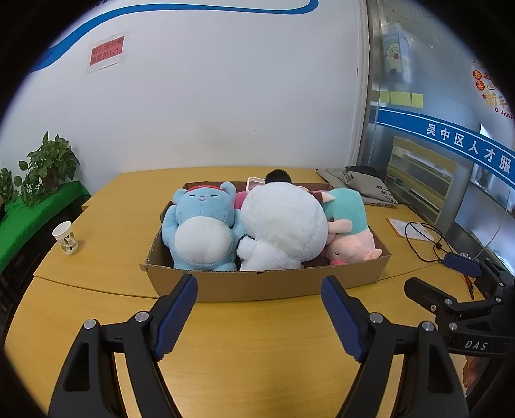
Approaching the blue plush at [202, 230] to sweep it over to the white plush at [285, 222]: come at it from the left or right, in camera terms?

left

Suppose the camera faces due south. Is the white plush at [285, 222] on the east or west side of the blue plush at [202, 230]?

west

